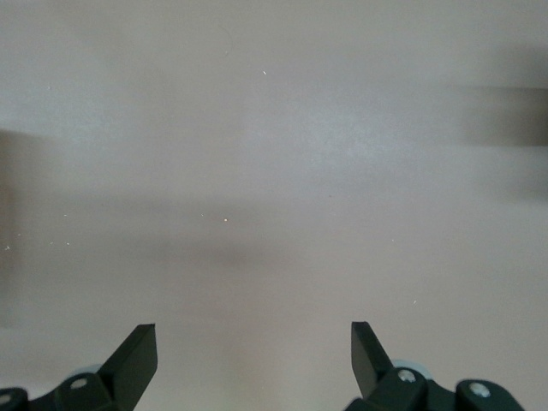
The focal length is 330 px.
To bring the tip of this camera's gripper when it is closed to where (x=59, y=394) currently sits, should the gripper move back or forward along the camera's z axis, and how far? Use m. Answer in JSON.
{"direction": "back", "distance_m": 0.064}

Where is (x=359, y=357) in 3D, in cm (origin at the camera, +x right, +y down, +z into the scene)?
(3.7, 6.8, 14.9)

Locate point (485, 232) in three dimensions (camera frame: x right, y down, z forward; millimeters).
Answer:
(385, 47, 605)

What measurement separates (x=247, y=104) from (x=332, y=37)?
0.615 feet

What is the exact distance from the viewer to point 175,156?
0.611 meters

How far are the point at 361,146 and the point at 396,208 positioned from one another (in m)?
0.130

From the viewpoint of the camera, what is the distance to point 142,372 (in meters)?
0.137

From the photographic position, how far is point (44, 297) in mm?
655

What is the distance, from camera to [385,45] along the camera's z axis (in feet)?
1.879

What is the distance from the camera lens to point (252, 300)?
2.096 ft

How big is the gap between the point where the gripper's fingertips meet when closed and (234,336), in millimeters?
529

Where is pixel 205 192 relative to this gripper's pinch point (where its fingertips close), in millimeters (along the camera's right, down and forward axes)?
(-120, -87, 453)

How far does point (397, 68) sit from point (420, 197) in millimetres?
232

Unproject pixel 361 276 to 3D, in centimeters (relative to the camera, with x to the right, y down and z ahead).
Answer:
(16.1, 13.1, 62.5)

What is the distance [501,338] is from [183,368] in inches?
24.52

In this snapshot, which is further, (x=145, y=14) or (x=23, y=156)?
(x=23, y=156)

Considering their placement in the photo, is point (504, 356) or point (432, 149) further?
point (504, 356)

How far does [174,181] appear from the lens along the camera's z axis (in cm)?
61.7

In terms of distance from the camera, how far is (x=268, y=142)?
1.974 feet

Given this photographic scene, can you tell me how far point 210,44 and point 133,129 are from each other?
209 mm

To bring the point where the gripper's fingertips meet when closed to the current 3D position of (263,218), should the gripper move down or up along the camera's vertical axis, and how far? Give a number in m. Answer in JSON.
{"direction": "up", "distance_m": 0.038}

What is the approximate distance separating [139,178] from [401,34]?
0.534m

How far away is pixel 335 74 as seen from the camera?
1.910 ft

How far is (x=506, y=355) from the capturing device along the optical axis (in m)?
0.633

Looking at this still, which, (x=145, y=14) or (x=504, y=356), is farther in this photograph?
(x=504, y=356)
